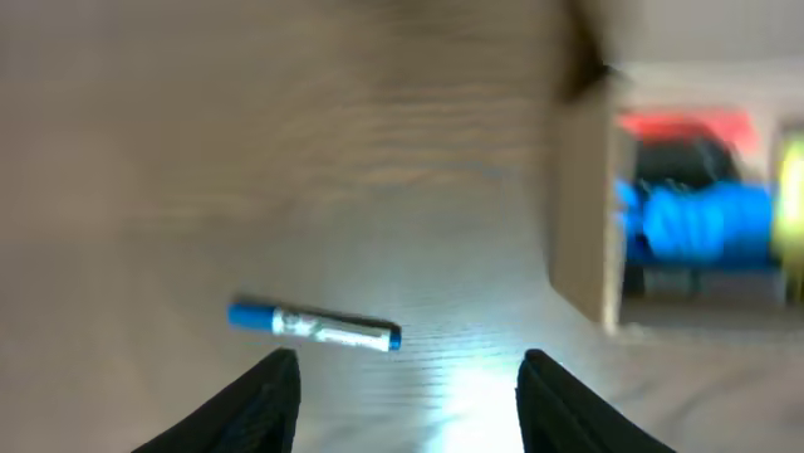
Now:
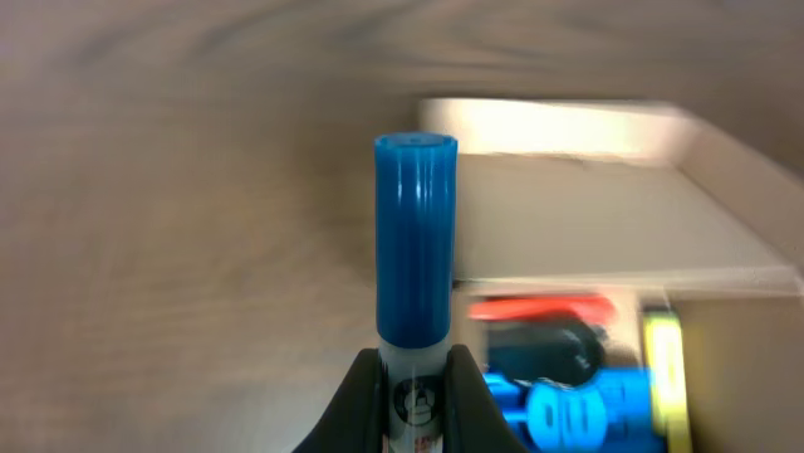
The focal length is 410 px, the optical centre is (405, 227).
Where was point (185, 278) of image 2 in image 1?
[345, 90]
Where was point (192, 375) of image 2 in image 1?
[354, 173]
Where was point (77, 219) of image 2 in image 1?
[253, 32]
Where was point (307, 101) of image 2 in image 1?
out of view
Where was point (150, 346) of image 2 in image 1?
[319, 147]
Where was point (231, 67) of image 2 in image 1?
out of view
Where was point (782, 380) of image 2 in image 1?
out of view
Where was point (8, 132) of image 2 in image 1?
out of view
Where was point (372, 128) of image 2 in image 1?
out of view
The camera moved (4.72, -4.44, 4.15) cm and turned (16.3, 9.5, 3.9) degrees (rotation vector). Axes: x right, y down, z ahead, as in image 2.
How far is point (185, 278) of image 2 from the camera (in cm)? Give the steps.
In image 1: (345, 90)
Lens distortion: small
Corrected for the turn = (345, 90) rotated by (-16.3, -9.5, -3.9) degrees = (272, 215)
Parallax in x = 272 - 185 = 87 px
Pixels from centre = 272 - 405 = -133 px
Depth = (focal length * move right - pixels from centre * move ahead) / parallax = (410 * 4.72 - (-133) * 4.15) / 87 = (1935.2 - (-551.95)) / 87 = 2487.15 / 87 = 28.6 cm
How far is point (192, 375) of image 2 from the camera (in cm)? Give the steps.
In image 1: (354, 173)
Lens distortion: small
Corrected for the turn = (354, 173) rotated by (-16.3, -9.5, -3.9) degrees = (282, 297)
Parallax in x = 282 - 192 = 90 px
Pixels from centre = 282 - 405 = -123 px
Depth = (focal length * move right - pixels from centre * move ahead) / parallax = (410 * 4.72 - (-123) * 4.15) / 90 = (1935.2 - (-510.45)) / 90 = 2445.65 / 90 = 27.2 cm
